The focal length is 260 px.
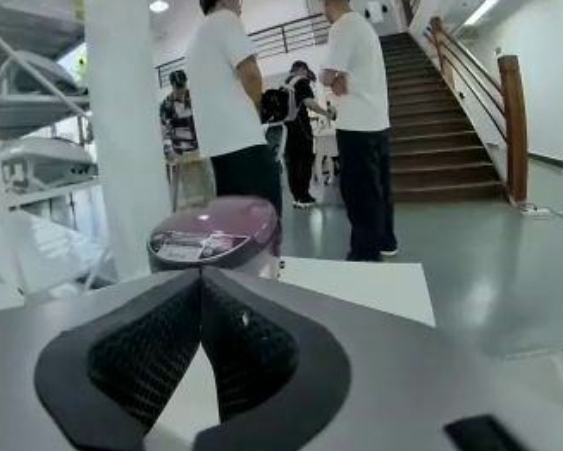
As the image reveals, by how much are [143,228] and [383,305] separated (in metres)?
0.942

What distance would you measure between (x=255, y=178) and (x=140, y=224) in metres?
0.551

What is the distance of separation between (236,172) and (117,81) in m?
0.660

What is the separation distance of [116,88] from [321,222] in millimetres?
2127

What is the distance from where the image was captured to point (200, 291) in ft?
0.345

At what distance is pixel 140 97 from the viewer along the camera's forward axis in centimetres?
91.6

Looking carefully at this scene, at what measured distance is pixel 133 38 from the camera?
31.95 inches

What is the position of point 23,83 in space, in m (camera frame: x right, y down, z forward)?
(-1.056, -0.529, 0.614)

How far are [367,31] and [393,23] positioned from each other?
5.113m

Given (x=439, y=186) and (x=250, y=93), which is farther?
(x=439, y=186)

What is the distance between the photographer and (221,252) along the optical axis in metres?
0.455

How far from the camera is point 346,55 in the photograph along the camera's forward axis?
44.92 inches

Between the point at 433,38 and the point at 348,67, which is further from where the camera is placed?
the point at 433,38

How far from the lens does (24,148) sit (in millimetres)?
694

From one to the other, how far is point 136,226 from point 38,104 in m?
0.718

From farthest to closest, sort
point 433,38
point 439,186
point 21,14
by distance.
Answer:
1. point 433,38
2. point 439,186
3. point 21,14

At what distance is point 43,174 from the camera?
2.607ft

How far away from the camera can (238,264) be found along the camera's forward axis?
18.58 inches

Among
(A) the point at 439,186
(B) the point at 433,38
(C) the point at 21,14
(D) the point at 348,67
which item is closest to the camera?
(C) the point at 21,14

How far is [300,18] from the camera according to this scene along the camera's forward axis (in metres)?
4.954

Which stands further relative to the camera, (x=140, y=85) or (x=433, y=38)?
(x=433, y=38)

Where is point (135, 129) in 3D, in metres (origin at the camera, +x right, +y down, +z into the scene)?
(-0.612, -0.385, 0.926)

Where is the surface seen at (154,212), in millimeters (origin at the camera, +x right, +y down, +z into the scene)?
(-569, -37, 1099)
